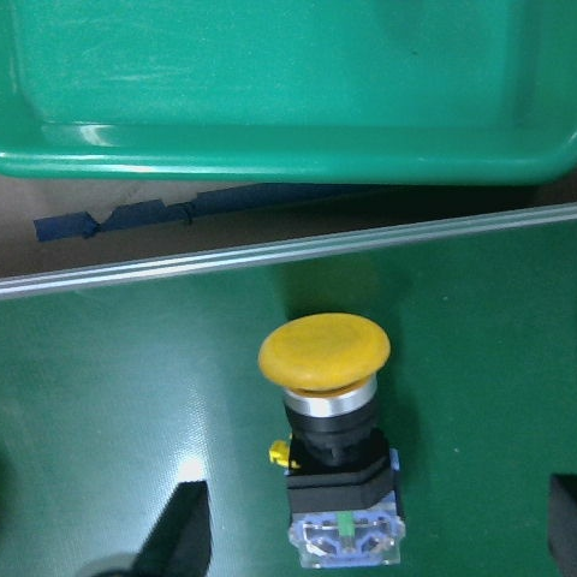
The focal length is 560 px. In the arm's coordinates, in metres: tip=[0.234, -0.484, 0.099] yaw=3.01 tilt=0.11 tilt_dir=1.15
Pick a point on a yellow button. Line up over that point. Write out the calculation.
Yellow button: at (327, 351)
Where the gripper would land: (373, 464)
Error right in the picture ≈ -0.014 m
Error up in the picture ≈ 0.035 m
Picture right, in the arm's axes = (cos(yaw), sin(yaw)) = (cos(3.01), sin(3.01)) = (-0.991, 0.131)
Picture up, in the arm's axes = (-sin(yaw), cos(yaw)) = (-0.131, -0.991)
Move = error right * picture right + error up * picture up = -0.014 * (-0.991, 0.131) + 0.035 * (-0.131, -0.991) = (0.009, -0.037) m
Target = tip + move = (0.234, -0.484) + (0.009, -0.037) = (0.243, -0.521) m
Length of the move = sqrt(0.009^2 + (-0.037)^2) = 0.038 m
Lined up to begin with (within 0.02 m)? 0.038 >= 0.02, so no
